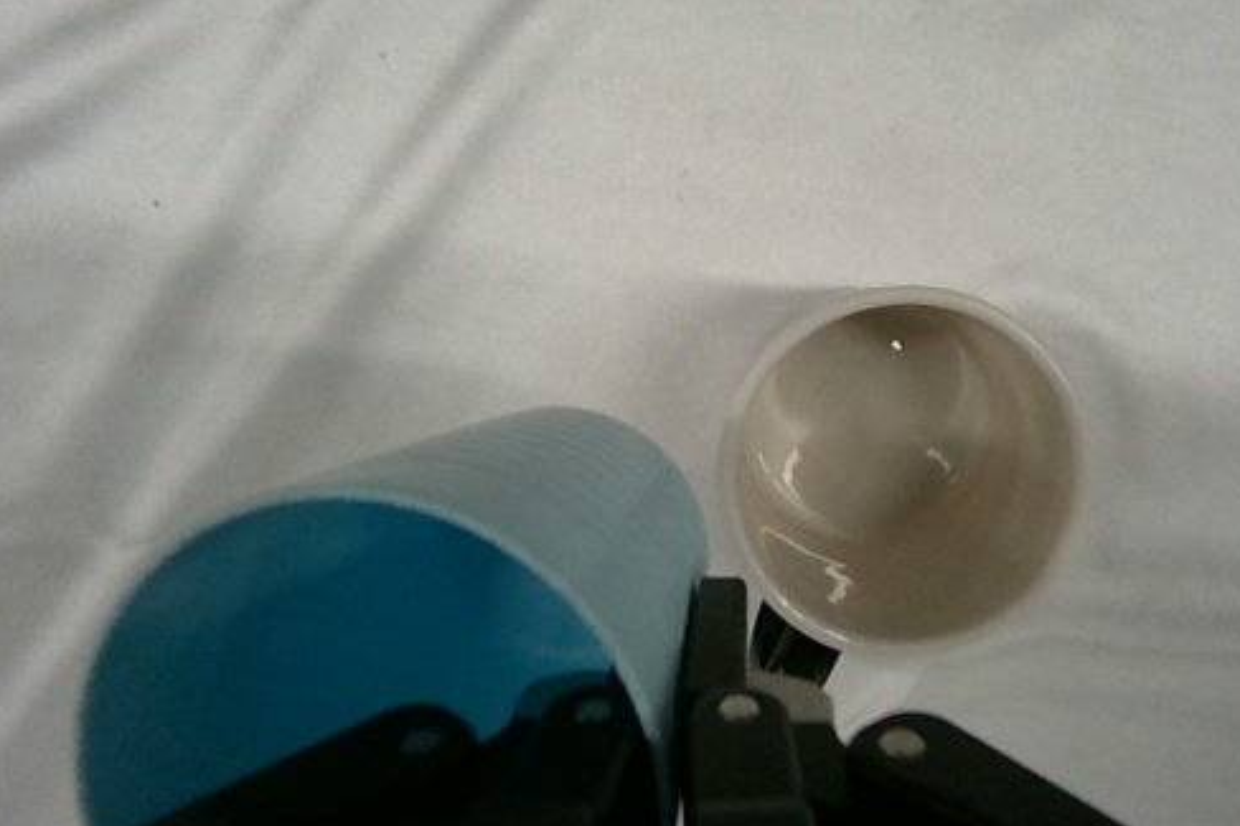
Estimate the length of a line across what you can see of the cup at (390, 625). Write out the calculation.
Actual span ~ 7.4 cm
Edge pixels: (111, 629), (685, 621)
Span in the image = sqrt((685 - 111)**2 + (629 - 621)**2) = 574 px
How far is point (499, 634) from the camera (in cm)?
19.5
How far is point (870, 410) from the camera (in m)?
0.328
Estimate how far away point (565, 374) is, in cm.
33.0
